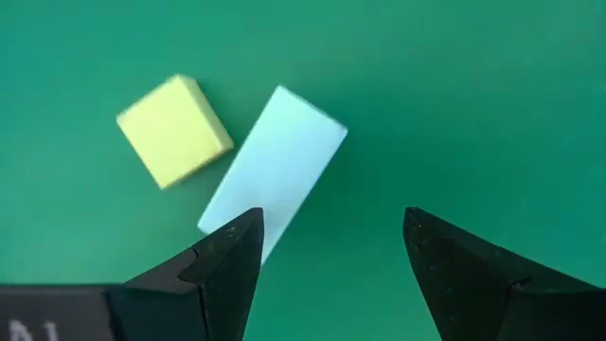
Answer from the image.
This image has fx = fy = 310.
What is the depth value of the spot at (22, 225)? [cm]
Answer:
~13.2 centimeters
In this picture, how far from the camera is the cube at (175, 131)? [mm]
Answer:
~106 millimeters
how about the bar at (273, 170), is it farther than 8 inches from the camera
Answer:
no
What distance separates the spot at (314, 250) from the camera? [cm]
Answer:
~12.6 centimeters
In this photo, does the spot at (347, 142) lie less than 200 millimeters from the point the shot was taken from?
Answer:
yes
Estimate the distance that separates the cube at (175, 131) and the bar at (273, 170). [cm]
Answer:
~3.7 centimeters
